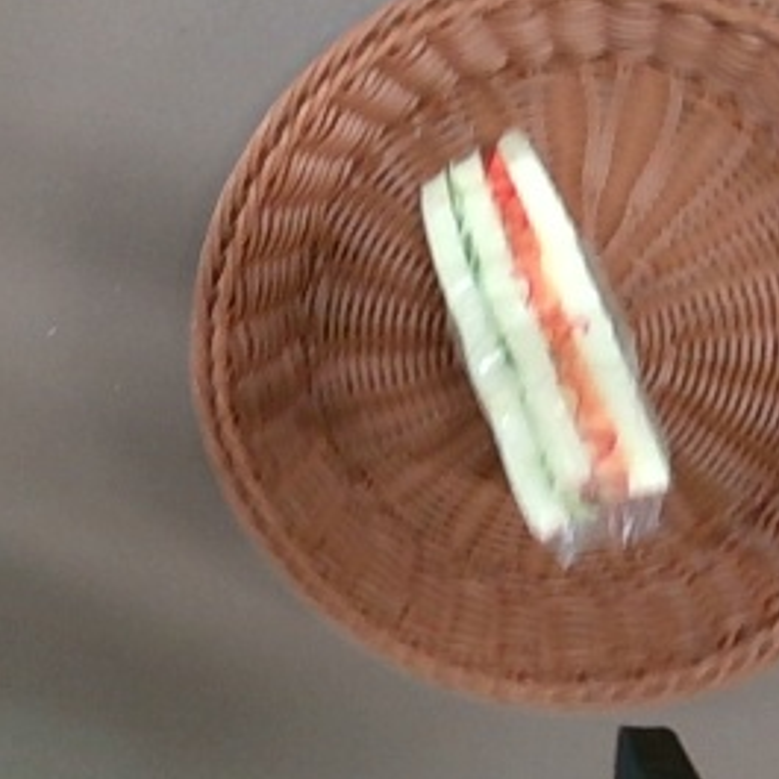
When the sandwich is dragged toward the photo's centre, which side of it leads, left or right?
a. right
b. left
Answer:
b
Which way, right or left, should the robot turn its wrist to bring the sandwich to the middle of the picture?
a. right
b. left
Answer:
a
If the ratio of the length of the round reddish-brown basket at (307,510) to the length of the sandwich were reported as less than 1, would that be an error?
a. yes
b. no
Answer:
a
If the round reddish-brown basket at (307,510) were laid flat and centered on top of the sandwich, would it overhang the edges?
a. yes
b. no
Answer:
a
